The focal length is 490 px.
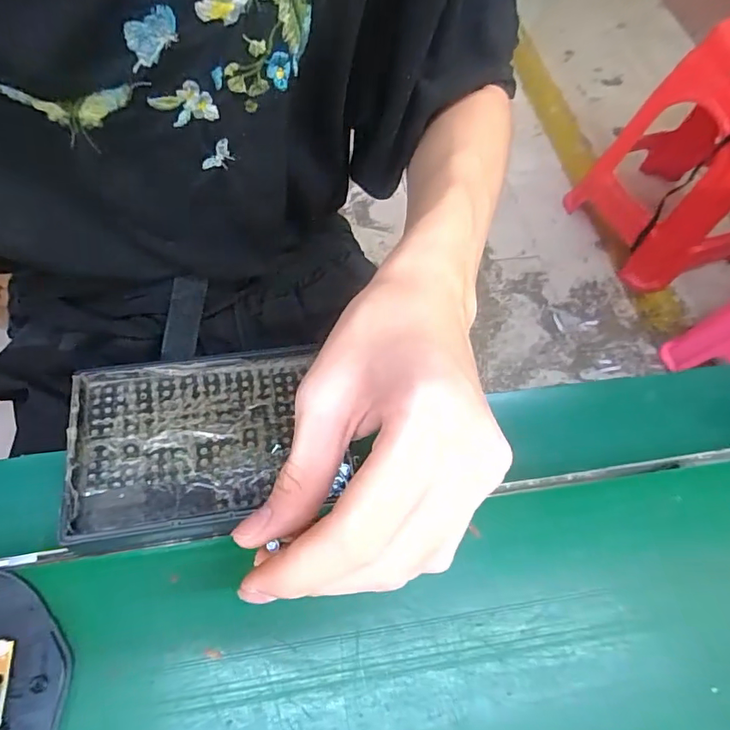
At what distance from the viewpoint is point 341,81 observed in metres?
0.282

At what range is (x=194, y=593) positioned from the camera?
21.9 cm

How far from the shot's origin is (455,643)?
22.2 cm

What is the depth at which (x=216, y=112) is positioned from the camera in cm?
25.3

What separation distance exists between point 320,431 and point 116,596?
0.448 ft

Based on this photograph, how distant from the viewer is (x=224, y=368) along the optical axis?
26.8 centimetres

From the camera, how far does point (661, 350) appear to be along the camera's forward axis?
1.200 meters

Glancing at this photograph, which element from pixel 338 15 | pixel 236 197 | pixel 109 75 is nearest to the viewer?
pixel 109 75

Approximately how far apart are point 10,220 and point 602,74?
1.872m

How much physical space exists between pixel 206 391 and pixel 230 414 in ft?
0.064

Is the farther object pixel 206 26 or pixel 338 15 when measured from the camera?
pixel 338 15

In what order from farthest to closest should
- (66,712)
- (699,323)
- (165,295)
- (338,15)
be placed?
1. (699,323)
2. (165,295)
3. (338,15)
4. (66,712)

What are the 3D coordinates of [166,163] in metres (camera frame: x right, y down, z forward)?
(-0.112, -0.111, 0.271)

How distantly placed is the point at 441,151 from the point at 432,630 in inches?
10.04

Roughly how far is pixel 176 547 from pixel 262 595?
4.08 inches

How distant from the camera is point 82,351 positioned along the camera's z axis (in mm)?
371

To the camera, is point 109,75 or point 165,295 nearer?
point 109,75

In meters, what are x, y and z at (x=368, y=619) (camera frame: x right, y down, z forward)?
(0.000, 0.119, 0.222)

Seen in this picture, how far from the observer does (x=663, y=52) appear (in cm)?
161.0

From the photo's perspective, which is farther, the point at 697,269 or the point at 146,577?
the point at 697,269

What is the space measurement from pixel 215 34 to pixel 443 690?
0.304 m

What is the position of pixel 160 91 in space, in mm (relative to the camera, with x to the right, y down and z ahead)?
(-99, -130, 234)

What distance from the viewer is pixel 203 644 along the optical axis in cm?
20.8
